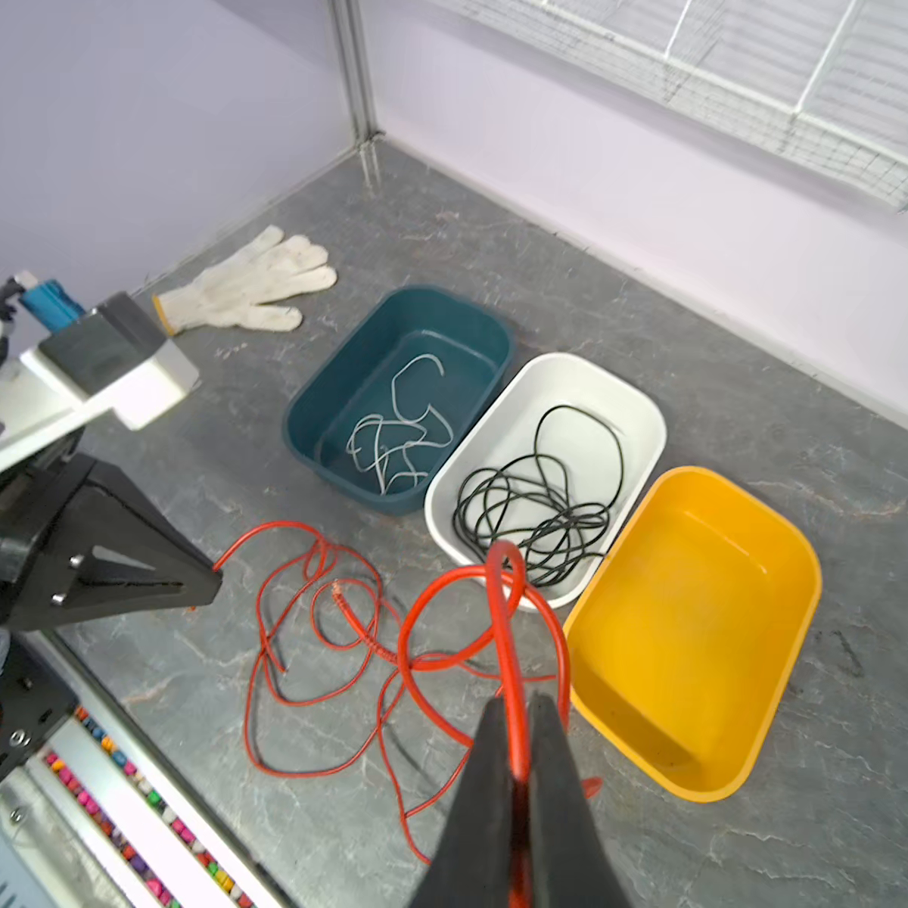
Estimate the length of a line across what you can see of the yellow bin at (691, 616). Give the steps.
Real size ≈ 24.2 cm
Edges: (624, 752), (771, 509)
Size in pixels = sqrt((771 - 624)^2 + (752 - 509)^2) = 284 px
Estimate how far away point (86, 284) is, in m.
0.64
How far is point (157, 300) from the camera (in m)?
0.63
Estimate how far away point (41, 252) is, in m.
0.58
